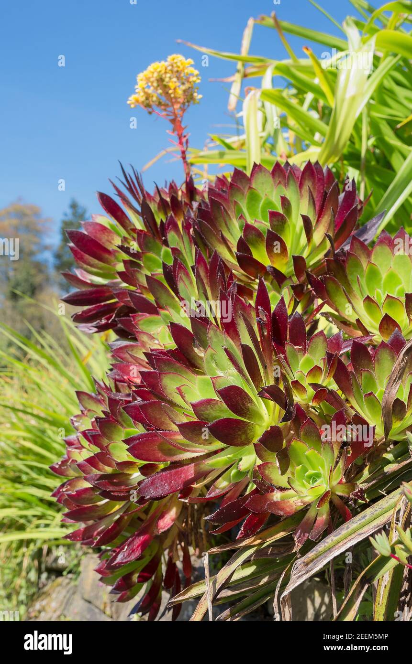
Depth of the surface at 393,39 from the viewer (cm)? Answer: 95.2 cm
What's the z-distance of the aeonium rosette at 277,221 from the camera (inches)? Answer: 23.6 in
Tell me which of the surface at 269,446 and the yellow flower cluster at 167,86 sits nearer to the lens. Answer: the surface at 269,446
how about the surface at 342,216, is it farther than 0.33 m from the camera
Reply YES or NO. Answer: YES
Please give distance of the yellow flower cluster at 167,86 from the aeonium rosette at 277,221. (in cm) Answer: 39.6 cm
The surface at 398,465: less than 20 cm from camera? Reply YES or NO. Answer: NO
